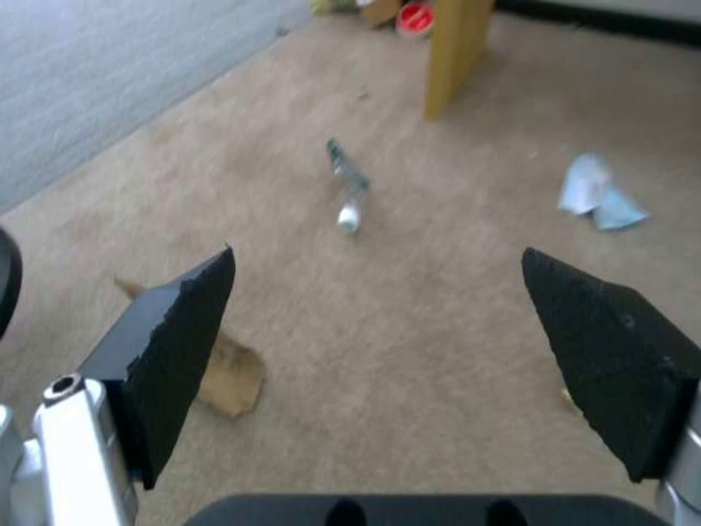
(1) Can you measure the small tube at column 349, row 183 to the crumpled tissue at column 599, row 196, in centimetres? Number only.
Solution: 41.6
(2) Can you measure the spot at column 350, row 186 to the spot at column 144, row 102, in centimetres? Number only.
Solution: 63.1
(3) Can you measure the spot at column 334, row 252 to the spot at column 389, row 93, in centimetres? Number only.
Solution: 45.1
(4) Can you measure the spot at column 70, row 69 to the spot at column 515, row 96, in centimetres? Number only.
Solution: 123.8
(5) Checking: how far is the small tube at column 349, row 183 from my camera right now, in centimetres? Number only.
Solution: 60.0
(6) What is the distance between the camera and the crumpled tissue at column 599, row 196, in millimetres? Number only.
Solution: 577
